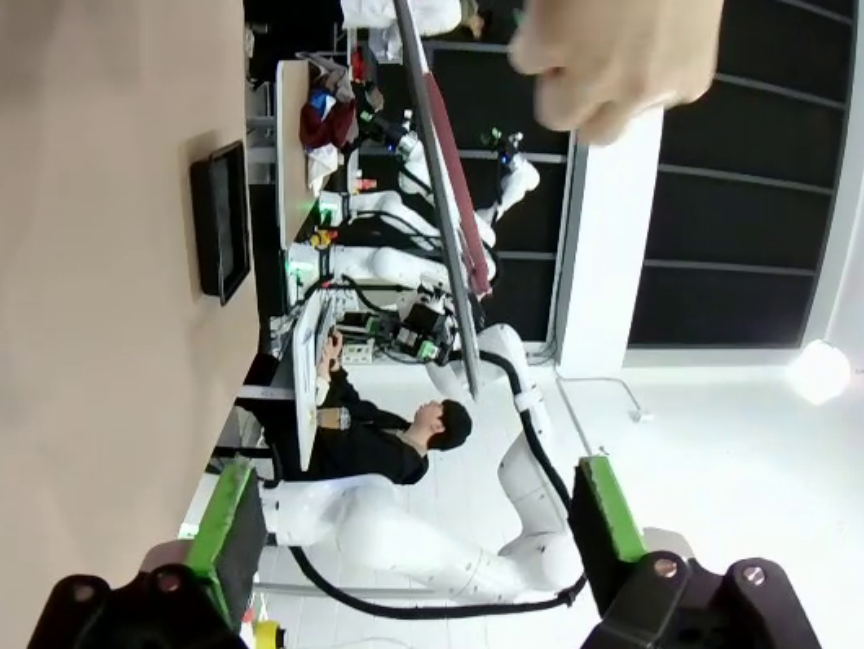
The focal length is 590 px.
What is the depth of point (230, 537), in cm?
11.7
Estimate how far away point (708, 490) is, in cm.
399.6
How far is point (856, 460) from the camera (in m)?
4.105
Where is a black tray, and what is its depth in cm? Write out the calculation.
Location: (217, 178)
Edge pixels: (216, 152), (227, 300)
Size in pixels = sqrt((227 - 216)^2 + (300 - 152)^2) = 148 px
Actual size: about 18.1 cm
Distance from the camera = focal length * actual size / size in pixels = 590 * 18.1 / 148 = 72.2 cm
